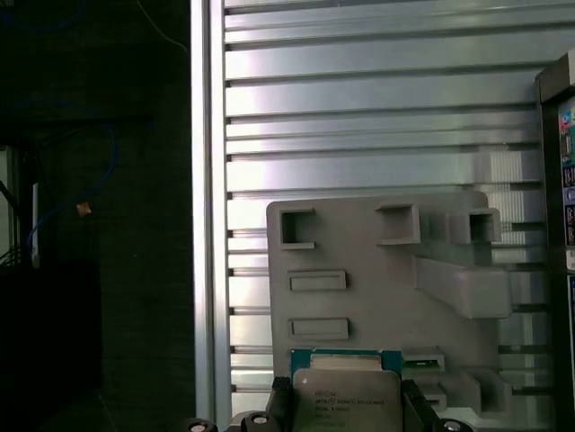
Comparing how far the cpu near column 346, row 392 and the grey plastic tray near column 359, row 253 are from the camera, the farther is the grey plastic tray.
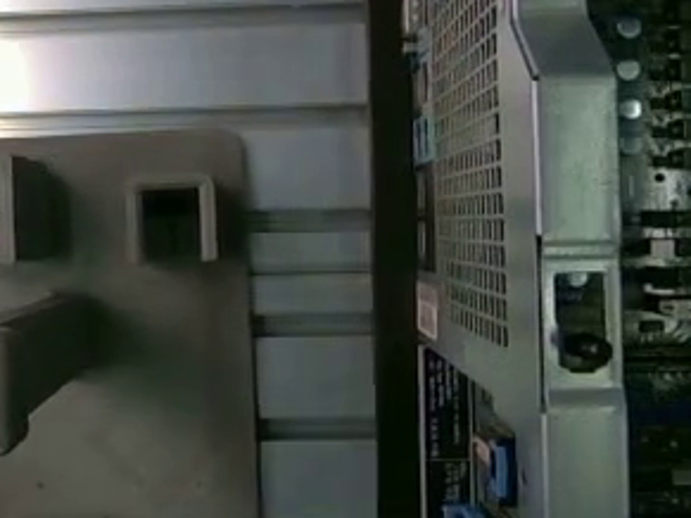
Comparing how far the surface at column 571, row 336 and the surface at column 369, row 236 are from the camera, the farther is the surface at column 369, row 236.
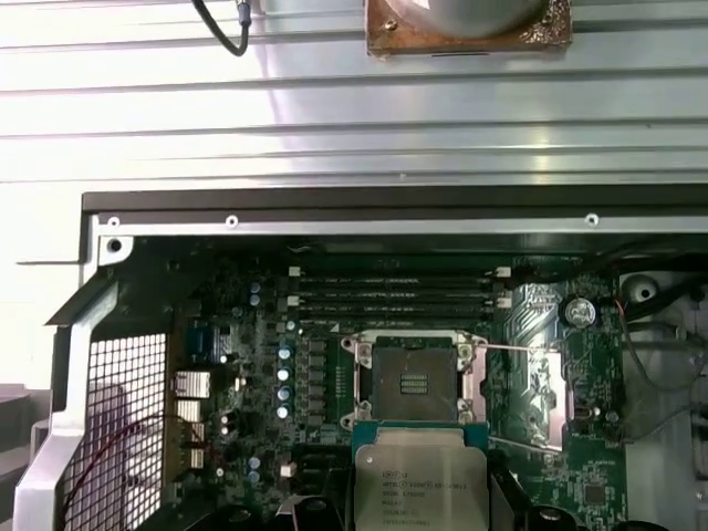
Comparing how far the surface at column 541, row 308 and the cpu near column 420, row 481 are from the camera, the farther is the surface at column 541, row 308.
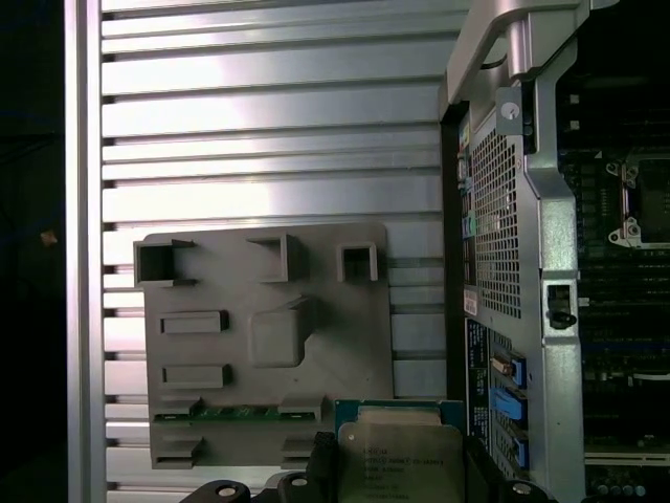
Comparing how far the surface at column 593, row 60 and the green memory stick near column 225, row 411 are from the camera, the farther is the green memory stick near column 225, row 411.
